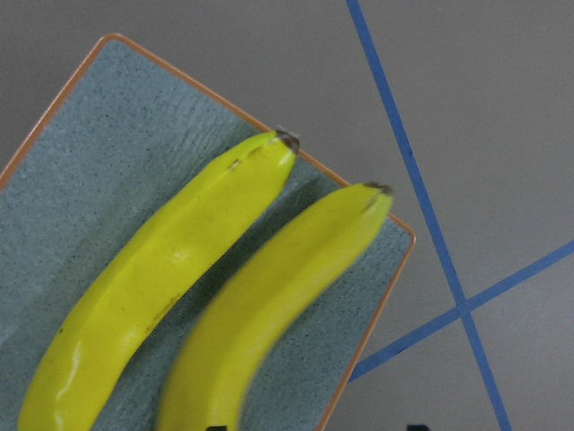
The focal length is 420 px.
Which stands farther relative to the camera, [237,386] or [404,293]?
[404,293]

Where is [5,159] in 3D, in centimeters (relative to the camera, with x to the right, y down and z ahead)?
(-16.8, -3.5, 24.8)

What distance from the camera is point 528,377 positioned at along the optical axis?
14.23 inches

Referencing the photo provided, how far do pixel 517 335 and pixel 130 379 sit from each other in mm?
313

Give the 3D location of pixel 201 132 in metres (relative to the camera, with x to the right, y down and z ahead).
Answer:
(-0.048, -0.048, 0.234)

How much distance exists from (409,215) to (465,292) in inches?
3.24

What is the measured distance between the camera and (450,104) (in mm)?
342

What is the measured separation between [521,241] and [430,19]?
0.204 meters

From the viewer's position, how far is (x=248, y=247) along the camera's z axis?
0.819ft

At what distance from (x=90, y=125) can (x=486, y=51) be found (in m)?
0.319

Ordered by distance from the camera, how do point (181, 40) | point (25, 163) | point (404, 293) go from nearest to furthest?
point (25, 163) < point (181, 40) < point (404, 293)

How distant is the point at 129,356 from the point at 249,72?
19.9 centimetres

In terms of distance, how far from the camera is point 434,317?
0.335 metres

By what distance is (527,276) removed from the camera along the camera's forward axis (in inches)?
14.28

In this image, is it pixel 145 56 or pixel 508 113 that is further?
pixel 508 113

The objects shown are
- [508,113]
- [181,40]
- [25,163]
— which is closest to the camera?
[25,163]

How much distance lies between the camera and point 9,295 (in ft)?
0.694

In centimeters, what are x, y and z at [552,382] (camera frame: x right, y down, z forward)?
(23.7, 14.8, 36.9)

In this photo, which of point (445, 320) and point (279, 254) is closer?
point (279, 254)

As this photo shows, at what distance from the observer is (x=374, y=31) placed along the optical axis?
0.323 m

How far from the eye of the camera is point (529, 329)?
0.362 meters

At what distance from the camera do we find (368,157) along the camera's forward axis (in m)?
0.320

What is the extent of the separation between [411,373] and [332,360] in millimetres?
110
